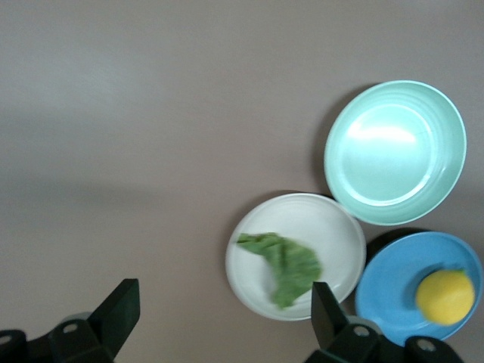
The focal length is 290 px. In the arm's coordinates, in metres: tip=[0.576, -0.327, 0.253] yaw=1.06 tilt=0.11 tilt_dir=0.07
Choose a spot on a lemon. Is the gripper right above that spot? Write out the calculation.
Lemon: at (446, 296)
Where the gripper would land: (225, 195)
Error right in the image ~ 0.310 m
Error up in the image ~ -0.148 m
Image right, in the arm's axes = (cos(yaw), sin(yaw)) = (cos(1.06), sin(1.06)) = (0.489, 0.872)
Image up, in the arm's axes = (-sin(yaw), cos(yaw)) = (-0.872, 0.489)
Move = error right * image right + error up * image up = 0.310 * (0.489, 0.872) + (-0.148) * (-0.872, 0.489) = (0.281, 0.198) m
New position = tip + move = (0.576, -0.327) + (0.281, 0.198) = (0.857, -0.129) m
Length of the move = sqrt(0.281**2 + 0.198**2) = 0.344 m
Lined up (within 0.02 m)? 0.344 >= 0.02, so no
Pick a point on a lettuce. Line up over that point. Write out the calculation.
Lettuce: at (283, 265)
Where the gripper would land: (225, 195)
Error right in the image ~ 0.081 m
Error up in the image ~ -0.106 m
Image right, in the arm's axes = (cos(yaw), sin(yaw)) = (cos(1.06), sin(1.06)) = (0.489, 0.872)
Image up, in the arm's axes = (-sin(yaw), cos(yaw)) = (-0.872, 0.489)
Move = error right * image right + error up * image up = 0.081 * (0.489, 0.872) + (-0.106) * (-0.872, 0.489) = (0.132, 0.019) m
New position = tip + move = (0.576, -0.327) + (0.132, 0.019) = (0.708, -0.308) m
Length of the move = sqrt(0.132**2 + 0.019**2) = 0.133 m
Lined up before moving (within 0.02 m)? 0.133 >= 0.02, so no
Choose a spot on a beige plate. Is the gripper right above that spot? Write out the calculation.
Beige plate: at (336, 234)
Where the gripper would land: (225, 195)
Error right in the image ~ 0.161 m
Error up in the image ~ -0.064 m
Image right, in the arm's axes = (cos(yaw), sin(yaw)) = (cos(1.06), sin(1.06)) = (0.489, 0.872)
Image up, in the arm's axes = (-sin(yaw), cos(yaw)) = (-0.872, 0.489)
Move = error right * image right + error up * image up = 0.161 * (0.489, 0.872) + (-0.064) * (-0.872, 0.489) = (0.135, 0.109) m
New position = tip + move = (0.576, -0.327) + (0.135, 0.109) = (0.711, -0.218) m
Length of the move = sqrt(0.135**2 + 0.109**2) = 0.174 m
Lined up (within 0.02 m)? 0.174 >= 0.02, so no
